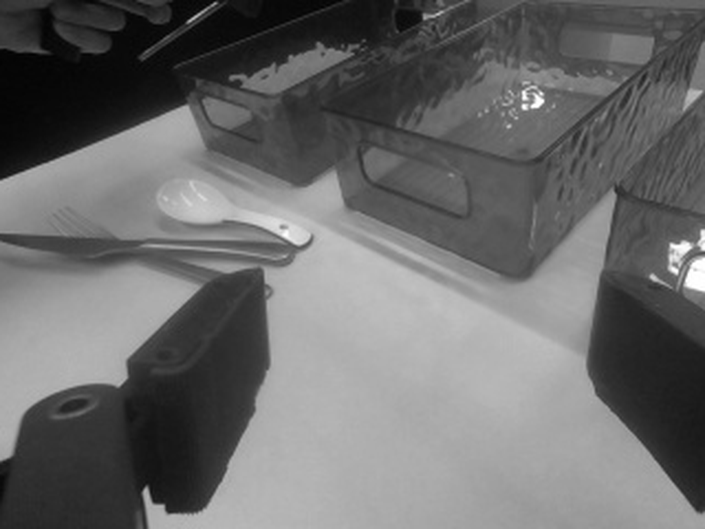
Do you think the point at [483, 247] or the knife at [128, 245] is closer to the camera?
The point at [483, 247]
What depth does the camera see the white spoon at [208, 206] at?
380 millimetres
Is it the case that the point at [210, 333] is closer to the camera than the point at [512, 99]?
Yes
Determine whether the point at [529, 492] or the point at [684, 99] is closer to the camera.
The point at [529, 492]
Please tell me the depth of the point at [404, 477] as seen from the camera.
194 millimetres
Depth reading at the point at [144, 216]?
389 millimetres
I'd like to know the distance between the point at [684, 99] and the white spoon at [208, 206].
391 millimetres
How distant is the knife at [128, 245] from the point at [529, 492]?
297 millimetres
